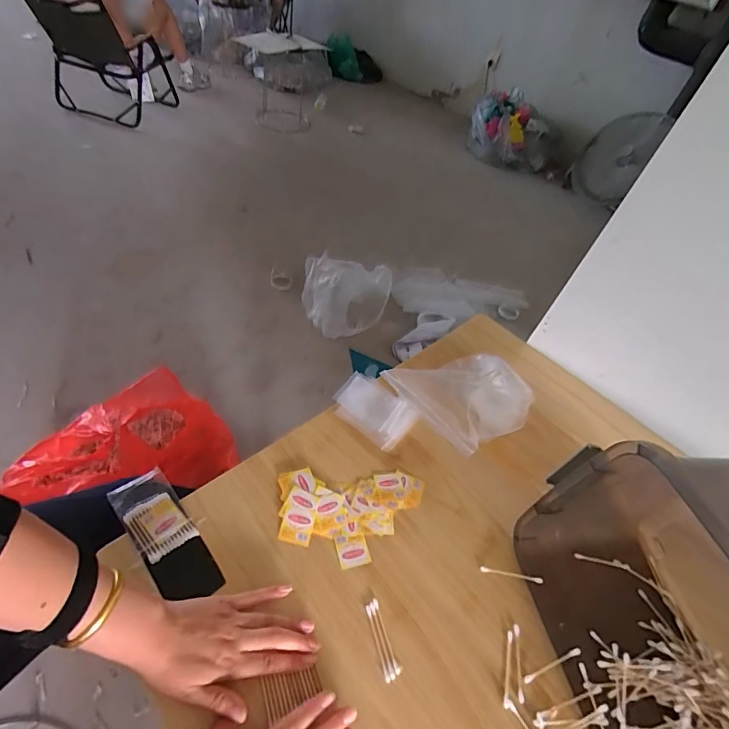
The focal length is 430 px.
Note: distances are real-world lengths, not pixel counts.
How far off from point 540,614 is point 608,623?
78mm

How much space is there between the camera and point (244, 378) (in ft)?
4.28

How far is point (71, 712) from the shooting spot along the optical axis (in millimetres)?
766

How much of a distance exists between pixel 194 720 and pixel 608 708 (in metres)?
0.41

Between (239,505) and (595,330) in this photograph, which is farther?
(595,330)

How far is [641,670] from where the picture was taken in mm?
493

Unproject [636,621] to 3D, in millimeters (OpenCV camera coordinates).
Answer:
(324, 308, 538)

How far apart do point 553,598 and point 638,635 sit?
0.336 feet

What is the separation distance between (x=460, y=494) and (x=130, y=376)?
0.98 m

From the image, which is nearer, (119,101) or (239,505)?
(239,505)

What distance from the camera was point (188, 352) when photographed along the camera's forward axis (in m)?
1.34

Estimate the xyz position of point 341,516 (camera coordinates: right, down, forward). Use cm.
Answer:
(-3.2, 19.7, 56.1)

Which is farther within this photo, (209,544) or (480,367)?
(480,367)

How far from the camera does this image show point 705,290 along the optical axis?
66.0cm

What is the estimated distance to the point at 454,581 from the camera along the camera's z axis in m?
0.54

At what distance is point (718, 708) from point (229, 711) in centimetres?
49.8

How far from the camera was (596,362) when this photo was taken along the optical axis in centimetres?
78.2

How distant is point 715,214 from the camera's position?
61.2cm

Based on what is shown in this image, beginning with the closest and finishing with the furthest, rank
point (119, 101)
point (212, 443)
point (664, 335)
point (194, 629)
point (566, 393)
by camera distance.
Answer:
point (194, 629) → point (664, 335) → point (566, 393) → point (212, 443) → point (119, 101)

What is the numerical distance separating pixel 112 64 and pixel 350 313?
1665 mm

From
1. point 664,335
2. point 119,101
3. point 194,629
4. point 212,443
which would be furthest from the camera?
point 119,101

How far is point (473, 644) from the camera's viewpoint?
0.50 metres

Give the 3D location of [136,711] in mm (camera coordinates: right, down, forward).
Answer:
(-421, 639, 785)
